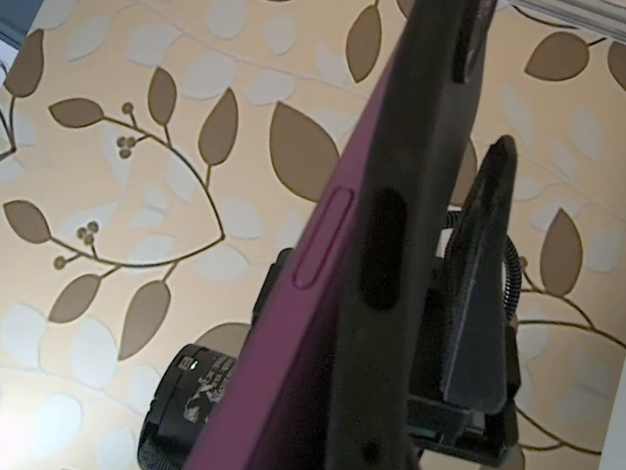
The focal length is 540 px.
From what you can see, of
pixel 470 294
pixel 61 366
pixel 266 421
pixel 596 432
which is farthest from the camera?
pixel 61 366

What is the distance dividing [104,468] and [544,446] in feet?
1.906

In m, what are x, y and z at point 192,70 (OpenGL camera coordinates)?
(-0.178, 0.236, -0.808)

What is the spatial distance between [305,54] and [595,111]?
434 millimetres

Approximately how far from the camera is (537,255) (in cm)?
73.5

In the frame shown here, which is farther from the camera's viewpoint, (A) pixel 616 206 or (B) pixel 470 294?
(A) pixel 616 206

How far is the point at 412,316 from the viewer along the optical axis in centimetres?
7.8

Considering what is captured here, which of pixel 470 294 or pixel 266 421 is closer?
pixel 266 421

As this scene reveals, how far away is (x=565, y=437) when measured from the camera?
72.0cm

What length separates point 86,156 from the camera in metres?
0.817

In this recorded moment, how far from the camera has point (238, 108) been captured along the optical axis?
797mm

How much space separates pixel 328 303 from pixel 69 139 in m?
0.837

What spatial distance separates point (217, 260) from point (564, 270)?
486 mm

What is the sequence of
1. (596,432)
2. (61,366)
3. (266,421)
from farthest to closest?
(61,366) → (596,432) → (266,421)

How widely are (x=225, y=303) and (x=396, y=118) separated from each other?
725 mm

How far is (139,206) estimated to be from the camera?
2.636 ft

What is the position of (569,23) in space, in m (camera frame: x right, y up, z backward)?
(0.389, 0.298, -0.745)

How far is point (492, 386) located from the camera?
0.572 feet

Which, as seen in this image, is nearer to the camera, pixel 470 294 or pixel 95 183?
pixel 470 294

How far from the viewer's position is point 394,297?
2.90 inches

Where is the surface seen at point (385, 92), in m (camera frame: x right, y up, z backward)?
(0.011, 0.020, -0.078)

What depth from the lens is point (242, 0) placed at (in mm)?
807

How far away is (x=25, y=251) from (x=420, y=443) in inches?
30.24
